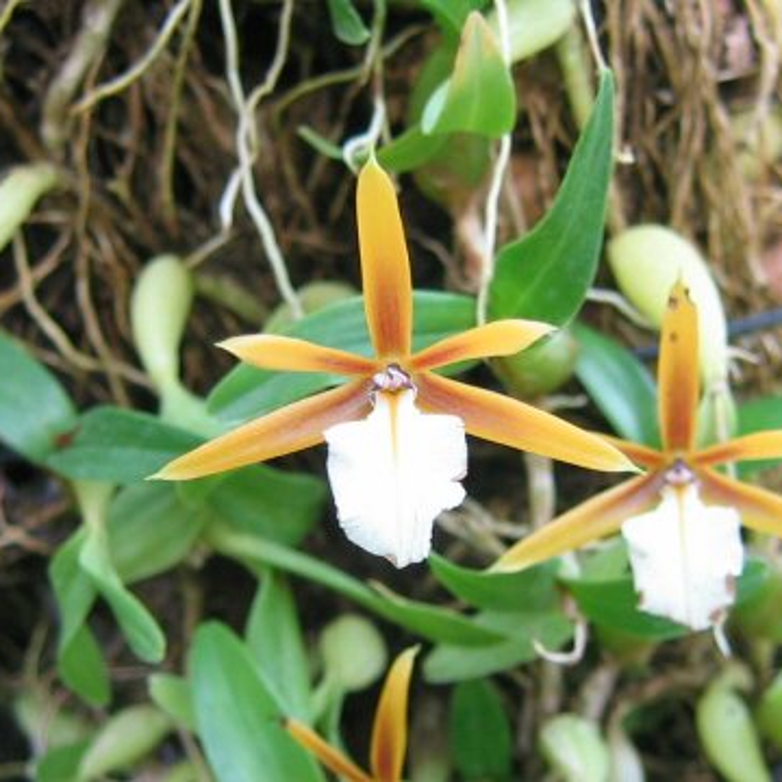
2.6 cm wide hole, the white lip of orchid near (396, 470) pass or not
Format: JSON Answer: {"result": true}
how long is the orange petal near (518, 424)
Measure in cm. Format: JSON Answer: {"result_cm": 2.1}
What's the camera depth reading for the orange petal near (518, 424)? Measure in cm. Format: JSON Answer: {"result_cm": 17.4}
